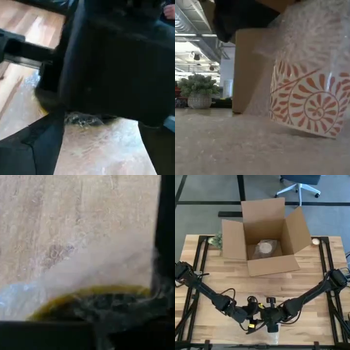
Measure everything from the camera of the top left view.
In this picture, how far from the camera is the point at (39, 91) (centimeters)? 10.9 cm
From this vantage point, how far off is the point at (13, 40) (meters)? 0.103 m
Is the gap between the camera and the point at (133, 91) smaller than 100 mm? yes
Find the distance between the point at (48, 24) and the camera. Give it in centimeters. 41.4 cm
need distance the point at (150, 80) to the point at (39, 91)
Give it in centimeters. 7.6 cm
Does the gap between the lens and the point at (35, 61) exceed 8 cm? yes
